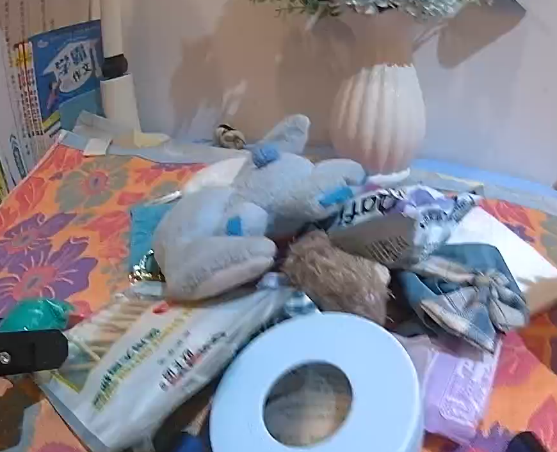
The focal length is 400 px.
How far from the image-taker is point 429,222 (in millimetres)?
197

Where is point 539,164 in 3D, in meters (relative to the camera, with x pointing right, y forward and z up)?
(0.305, 0.400, 0.093)

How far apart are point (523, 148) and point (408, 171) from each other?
163 millimetres

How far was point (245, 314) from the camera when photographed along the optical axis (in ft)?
0.487

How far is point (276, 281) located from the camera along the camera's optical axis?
173mm

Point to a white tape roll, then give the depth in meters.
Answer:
(317, 417), 0.106 meters

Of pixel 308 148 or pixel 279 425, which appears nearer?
pixel 279 425

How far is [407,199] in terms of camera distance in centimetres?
17.3

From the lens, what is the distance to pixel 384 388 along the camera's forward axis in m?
0.100

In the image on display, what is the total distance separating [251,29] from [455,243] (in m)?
0.380

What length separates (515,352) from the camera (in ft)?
0.575

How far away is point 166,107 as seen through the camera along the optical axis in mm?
552

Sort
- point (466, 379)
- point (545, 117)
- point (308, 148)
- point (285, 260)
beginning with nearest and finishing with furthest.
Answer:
point (466, 379) < point (285, 260) < point (545, 117) < point (308, 148)

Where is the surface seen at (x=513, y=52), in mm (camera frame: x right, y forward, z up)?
(242, 357, 213)

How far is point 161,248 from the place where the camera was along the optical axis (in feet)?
0.709

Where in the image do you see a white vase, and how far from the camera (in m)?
(378, 113), 0.335 m

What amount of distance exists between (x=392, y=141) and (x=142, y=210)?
0.720 ft

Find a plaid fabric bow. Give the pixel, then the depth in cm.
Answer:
(468,289), 17.7 cm

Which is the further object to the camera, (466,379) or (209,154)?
(209,154)

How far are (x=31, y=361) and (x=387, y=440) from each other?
0.150 metres

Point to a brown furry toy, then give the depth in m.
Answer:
[340,276], 0.160 m
